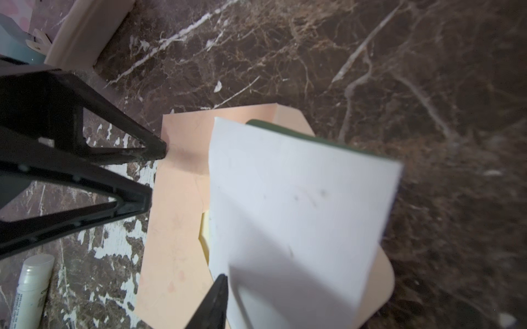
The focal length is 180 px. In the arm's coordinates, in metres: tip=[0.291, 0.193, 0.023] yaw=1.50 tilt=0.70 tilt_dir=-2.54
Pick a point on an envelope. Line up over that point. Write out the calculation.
Envelope: at (174, 279)
Where the gripper would land: (272, 258)
Offset right in the picture ≈ -0.079 m
Offset up in the picture ≈ -0.028 m
Picture right, in the arm's axes = (cos(yaw), sin(yaw)) = (cos(1.50), sin(1.50)) = (0.071, 0.997)
Picture up, in the arm's axes = (-sin(yaw), cos(yaw)) = (-0.997, 0.071)
Move = offset right × picture right + offset up × picture up = -0.079 × (0.071, 0.997) + (-0.028) × (-0.997, 0.071) = (0.022, -0.081) m
Target = tip + move = (0.291, 0.193) + (0.022, -0.081) = (0.313, 0.112) m
Length of the move = √(0.022² + (-0.081)²) = 0.084 m
Lined up before moving (within 0.02 m)? 0.084 ≥ 0.02, so no
